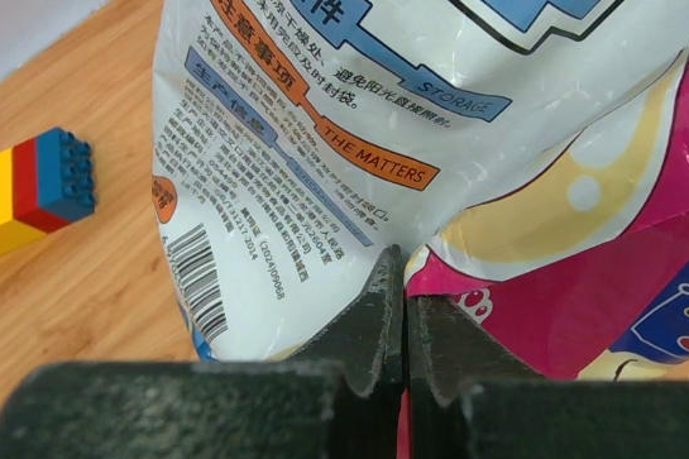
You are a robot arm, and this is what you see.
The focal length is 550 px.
In which lateral direction, left or right, does the blue brick sit relative to the gripper? Use a full sentence.
Answer: To bring the tool in line with the blue brick, nudge it left.
Moving forward 70 mm along where it's aimed, does the hand stay short of the blue brick? Reply YES or NO.
Answer: YES
